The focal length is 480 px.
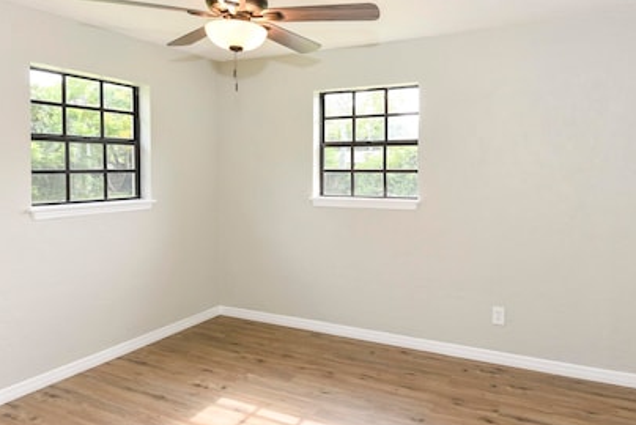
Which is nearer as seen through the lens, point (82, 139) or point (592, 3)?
point (592, 3)

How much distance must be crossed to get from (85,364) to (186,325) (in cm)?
97

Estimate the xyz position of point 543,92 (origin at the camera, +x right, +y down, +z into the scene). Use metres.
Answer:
(1.56, -0.83, 3.18)

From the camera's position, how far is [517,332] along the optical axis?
11.3 feet

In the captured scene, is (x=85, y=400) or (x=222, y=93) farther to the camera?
(x=222, y=93)

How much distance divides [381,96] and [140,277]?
7.93 ft

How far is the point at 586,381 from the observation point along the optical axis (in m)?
3.20

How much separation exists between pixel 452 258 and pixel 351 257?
2.75 feet

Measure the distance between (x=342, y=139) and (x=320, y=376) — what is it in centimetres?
189

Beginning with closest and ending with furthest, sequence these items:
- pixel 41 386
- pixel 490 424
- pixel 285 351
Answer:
pixel 490 424 → pixel 41 386 → pixel 285 351

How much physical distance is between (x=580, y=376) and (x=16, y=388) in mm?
3594

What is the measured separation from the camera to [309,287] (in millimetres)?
4245

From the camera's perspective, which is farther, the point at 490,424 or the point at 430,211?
the point at 430,211

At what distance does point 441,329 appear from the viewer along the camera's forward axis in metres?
3.72

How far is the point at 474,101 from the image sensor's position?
3.41 meters

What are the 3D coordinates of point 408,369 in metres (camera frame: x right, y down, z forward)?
(0.65, 1.09, 3.47)

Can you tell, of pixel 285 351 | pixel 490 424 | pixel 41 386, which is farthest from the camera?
pixel 285 351

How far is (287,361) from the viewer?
11.9 feet

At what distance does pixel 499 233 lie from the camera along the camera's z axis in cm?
342

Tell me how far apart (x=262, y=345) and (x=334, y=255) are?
36.0 inches

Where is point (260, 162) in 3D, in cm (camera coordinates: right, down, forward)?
(-51, -46, 436)

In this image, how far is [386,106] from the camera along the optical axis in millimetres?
3843

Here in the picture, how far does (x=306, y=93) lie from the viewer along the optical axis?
406cm
